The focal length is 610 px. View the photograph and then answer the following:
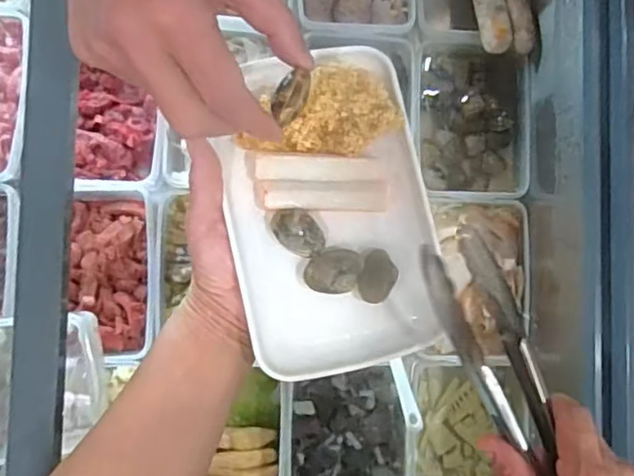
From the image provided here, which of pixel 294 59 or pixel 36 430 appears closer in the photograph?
pixel 294 59

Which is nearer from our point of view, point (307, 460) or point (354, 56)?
point (354, 56)

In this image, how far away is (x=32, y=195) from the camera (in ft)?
1.425

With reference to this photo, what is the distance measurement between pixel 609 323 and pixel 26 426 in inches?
17.21

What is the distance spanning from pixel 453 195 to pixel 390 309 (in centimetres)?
28.0

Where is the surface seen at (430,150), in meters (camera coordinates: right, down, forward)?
(0.136, -0.102, 0.702)

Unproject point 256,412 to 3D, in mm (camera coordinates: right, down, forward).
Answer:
(-61, 193, 689)

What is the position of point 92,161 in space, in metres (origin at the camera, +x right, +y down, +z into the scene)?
(-0.229, -0.080, 0.681)

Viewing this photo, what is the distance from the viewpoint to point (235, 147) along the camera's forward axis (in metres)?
0.424

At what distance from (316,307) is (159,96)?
0.171 metres

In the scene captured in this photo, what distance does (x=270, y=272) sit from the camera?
1.353 ft

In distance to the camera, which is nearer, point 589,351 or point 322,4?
point 589,351

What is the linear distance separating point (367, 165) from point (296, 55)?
100mm

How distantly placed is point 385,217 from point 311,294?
7.4 centimetres

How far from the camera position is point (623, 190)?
47.8 cm

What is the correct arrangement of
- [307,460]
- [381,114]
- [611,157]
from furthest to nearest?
[307,460], [611,157], [381,114]

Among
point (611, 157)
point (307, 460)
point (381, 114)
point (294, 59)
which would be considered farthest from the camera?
point (307, 460)

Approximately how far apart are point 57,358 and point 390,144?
267 mm

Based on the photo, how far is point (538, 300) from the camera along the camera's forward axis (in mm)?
633

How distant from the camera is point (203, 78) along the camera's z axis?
309 mm

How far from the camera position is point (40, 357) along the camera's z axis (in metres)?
0.432

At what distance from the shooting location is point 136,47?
0.294m

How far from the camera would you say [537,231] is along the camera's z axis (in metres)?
0.634
